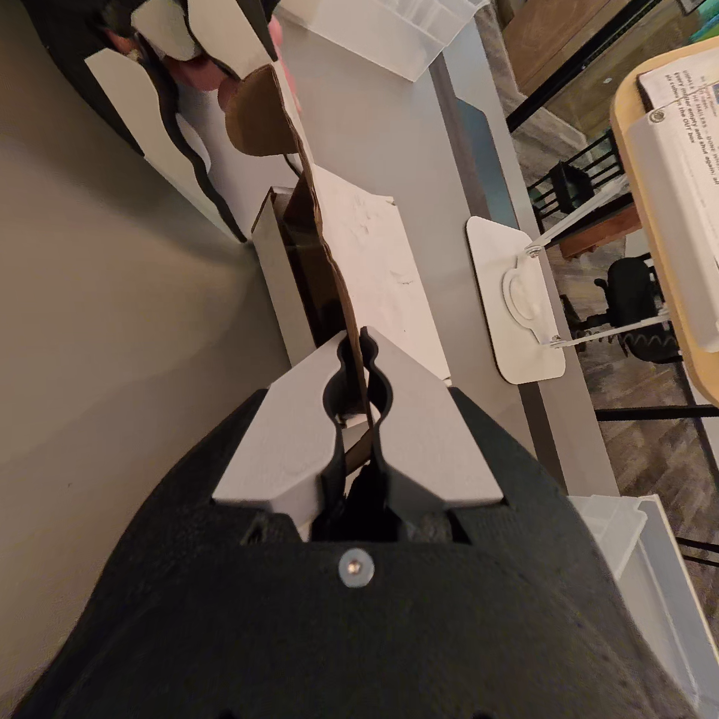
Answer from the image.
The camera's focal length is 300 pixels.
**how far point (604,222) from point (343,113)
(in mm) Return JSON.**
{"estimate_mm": 2595}

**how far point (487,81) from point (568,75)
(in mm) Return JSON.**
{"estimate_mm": 1310}

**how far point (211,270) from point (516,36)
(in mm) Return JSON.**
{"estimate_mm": 3781}

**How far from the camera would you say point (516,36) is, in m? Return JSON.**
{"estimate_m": 2.523}

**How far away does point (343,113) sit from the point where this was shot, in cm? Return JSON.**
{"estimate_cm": 31.7}

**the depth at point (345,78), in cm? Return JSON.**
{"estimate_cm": 33.0}

